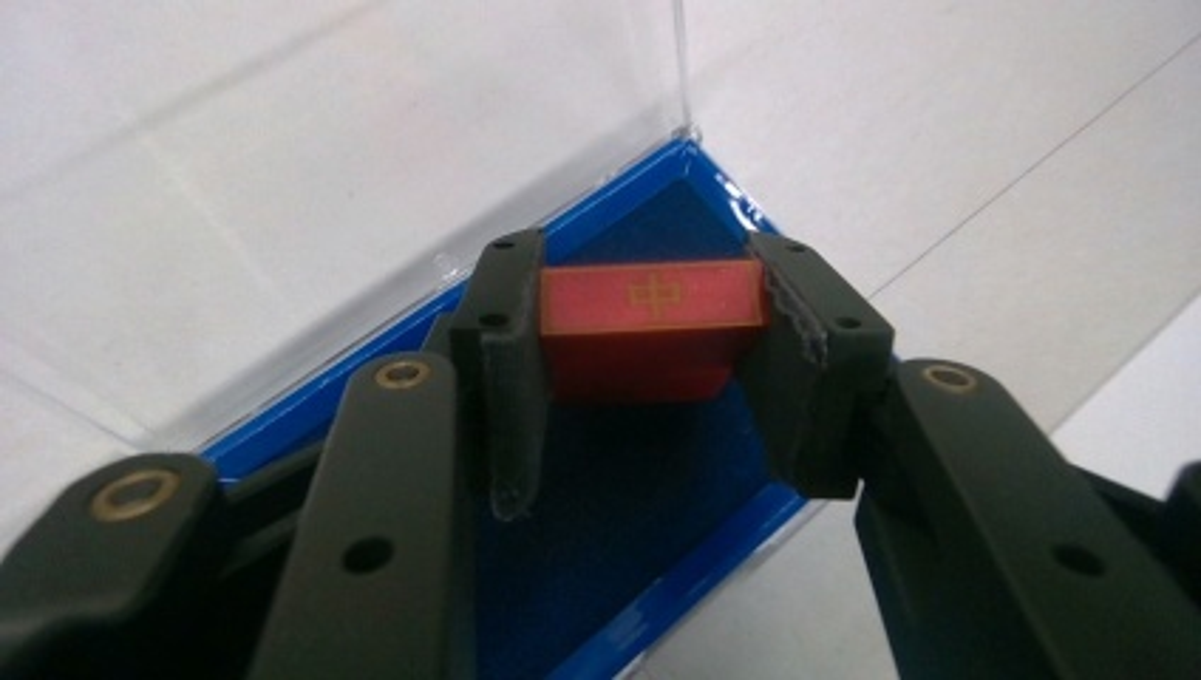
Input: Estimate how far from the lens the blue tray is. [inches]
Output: 4.8 inches.
